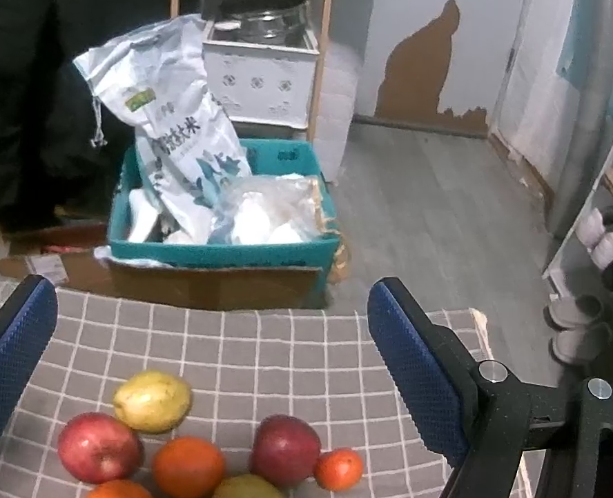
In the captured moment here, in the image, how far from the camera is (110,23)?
54.4cm

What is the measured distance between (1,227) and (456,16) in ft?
5.663

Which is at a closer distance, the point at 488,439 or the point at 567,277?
the point at 488,439

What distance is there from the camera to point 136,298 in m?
0.657

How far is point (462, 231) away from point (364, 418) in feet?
3.286

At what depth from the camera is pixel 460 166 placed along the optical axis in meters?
1.611

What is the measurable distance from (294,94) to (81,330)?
571mm

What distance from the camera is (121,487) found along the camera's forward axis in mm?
297

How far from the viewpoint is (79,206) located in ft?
3.008

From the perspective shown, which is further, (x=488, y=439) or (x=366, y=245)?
(x=366, y=245)

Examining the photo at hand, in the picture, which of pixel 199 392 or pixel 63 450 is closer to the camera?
pixel 63 450

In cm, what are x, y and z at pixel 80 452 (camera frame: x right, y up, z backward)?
(-17.5, -18.2, -29.5)

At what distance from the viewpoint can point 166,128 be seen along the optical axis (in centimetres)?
59.6

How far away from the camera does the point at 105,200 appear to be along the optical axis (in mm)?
938

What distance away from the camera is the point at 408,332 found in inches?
3.84

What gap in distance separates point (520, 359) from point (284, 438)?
2.805ft

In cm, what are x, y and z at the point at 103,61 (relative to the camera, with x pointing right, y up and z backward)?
(-27.2, 25.3, -49.0)

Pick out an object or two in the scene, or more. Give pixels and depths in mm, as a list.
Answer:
- yellow pear (153, 401): 355 mm
- grey checked tablecloth (232, 343): 464 mm
